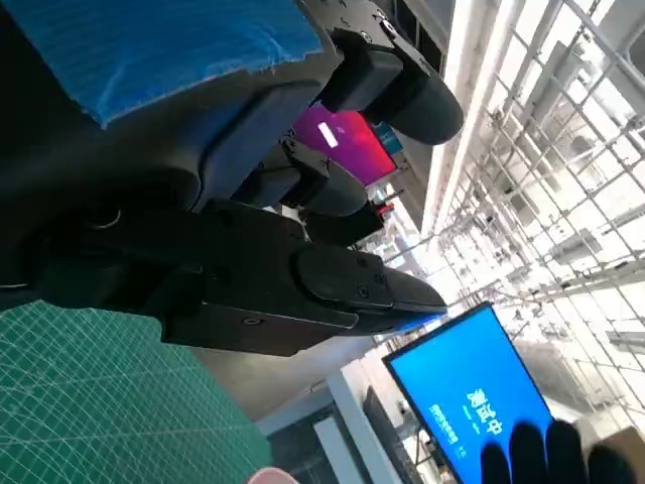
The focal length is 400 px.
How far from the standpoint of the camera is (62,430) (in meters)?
0.270

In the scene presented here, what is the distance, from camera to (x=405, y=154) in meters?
5.104

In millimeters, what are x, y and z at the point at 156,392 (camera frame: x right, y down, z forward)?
(-161, 145, 385)

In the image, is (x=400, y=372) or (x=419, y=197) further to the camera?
(x=419, y=197)

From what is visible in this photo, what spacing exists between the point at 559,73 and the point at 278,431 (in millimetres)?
3603

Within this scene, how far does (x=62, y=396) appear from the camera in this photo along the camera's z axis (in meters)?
0.284

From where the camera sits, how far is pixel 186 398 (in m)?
0.427

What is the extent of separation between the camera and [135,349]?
388 millimetres

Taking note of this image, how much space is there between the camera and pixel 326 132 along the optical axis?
5.556 ft

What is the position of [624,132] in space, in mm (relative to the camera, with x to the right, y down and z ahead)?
(2289, -846, 2954)

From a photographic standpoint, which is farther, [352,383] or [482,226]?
[482,226]

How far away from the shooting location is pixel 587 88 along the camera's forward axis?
308.6 centimetres

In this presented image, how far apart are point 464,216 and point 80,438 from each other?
17.340 feet

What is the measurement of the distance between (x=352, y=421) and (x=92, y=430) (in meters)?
0.786

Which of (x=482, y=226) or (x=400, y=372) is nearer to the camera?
(x=400, y=372)

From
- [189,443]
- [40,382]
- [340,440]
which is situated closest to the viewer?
[40,382]

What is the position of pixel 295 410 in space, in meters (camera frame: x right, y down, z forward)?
(-0.077, 0.503, 1.192)

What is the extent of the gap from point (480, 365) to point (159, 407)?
900 mm

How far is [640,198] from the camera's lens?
122.04 inches

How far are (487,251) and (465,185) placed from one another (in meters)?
0.915

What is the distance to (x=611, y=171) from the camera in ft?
10.747

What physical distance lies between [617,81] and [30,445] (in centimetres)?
366.9

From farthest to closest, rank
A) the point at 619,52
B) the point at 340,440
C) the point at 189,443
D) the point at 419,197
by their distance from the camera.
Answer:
the point at 419,197 → the point at 619,52 → the point at 340,440 → the point at 189,443
